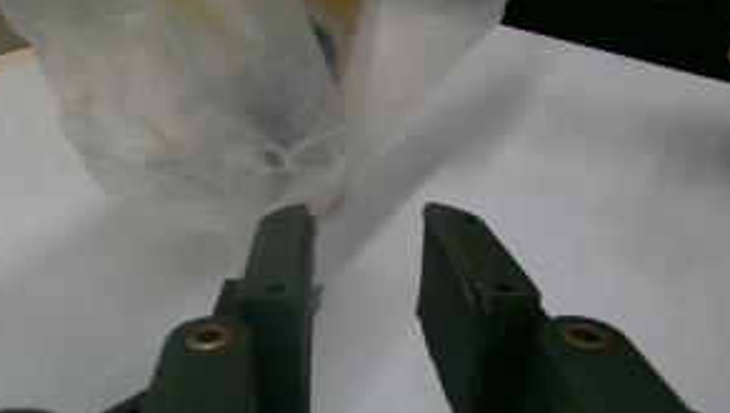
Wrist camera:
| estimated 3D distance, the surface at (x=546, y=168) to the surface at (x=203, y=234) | 8.9 inches |
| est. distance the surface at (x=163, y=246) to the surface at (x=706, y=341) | 10.3 inches |
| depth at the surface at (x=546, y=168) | 14.6 inches |
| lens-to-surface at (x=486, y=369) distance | 3.1 inches |
